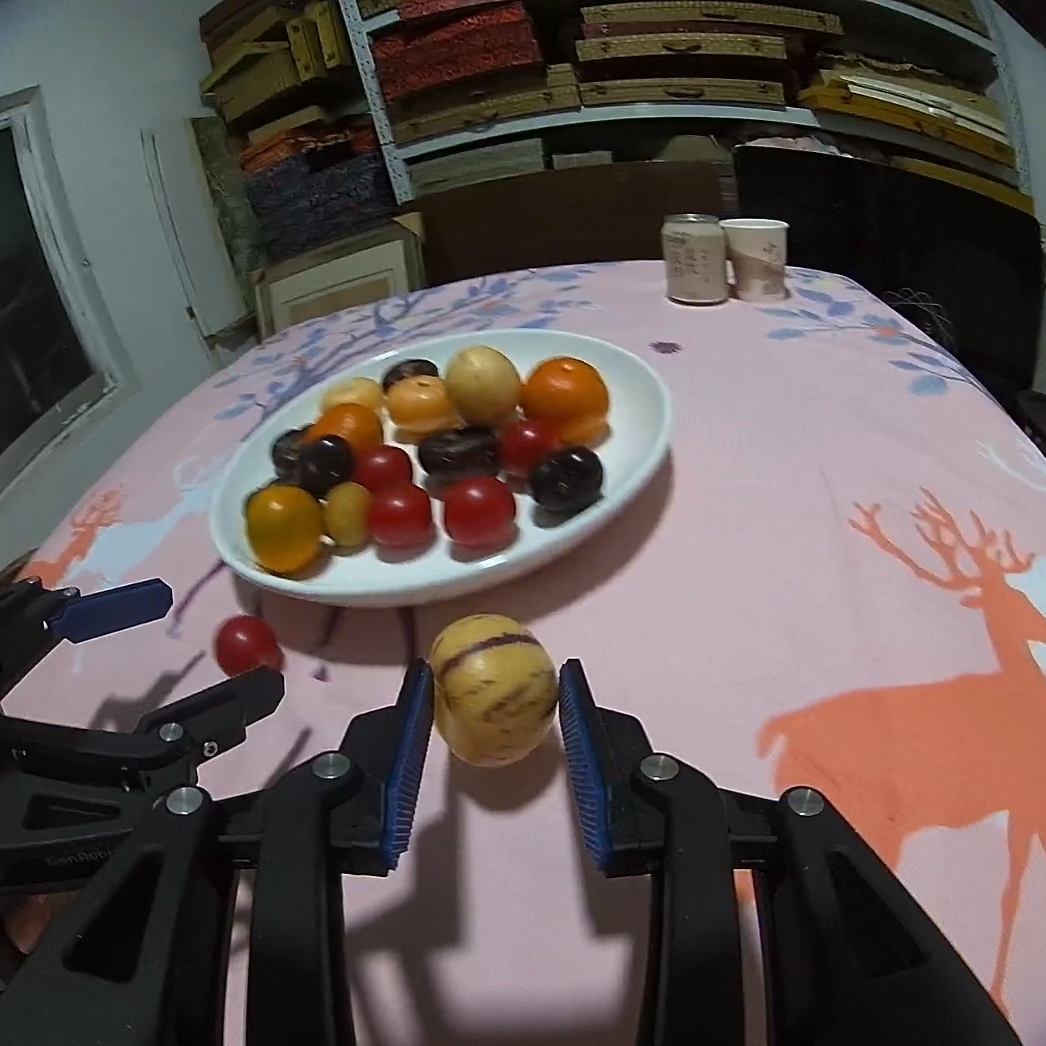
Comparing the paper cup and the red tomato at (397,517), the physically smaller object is the red tomato.
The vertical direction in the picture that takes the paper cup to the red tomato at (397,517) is down.
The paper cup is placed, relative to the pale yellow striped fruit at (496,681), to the right in this shot.
